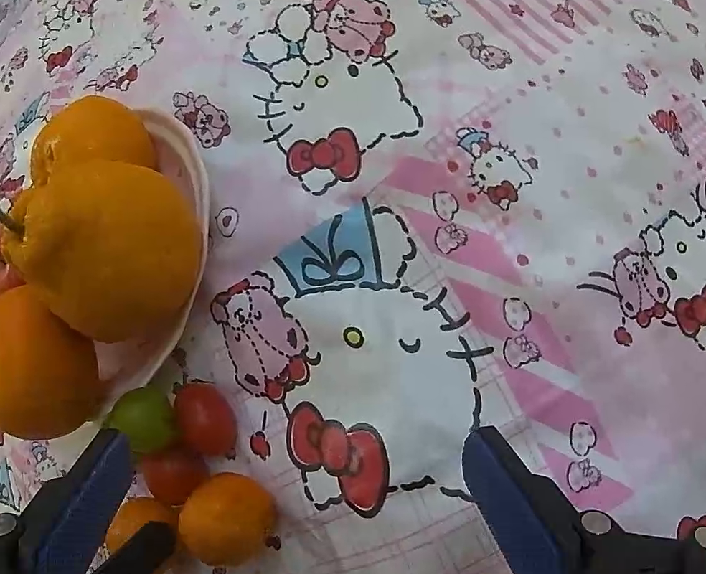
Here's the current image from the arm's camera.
The surface at (36,389) has a depth from the camera of 16 centimetres.
Of the surface at (544,295) and the surface at (156,57), the one farther from the camera is the surface at (156,57).
Comparing the surface at (34,549) and the surface at (293,262), the more distant object is the surface at (293,262).
In camera coordinates, the surface at (153,406) has a depth of 18 centimetres.
Along the camera's viewing axis, the surface at (570,91) is 16 centimetres out.
A string stretched from the surface at (156,57) to the surface at (293,262) would measure 20 centimetres.
The actual distance between the surface at (544,295) and the surface at (153,406) is close to 17 centimetres.
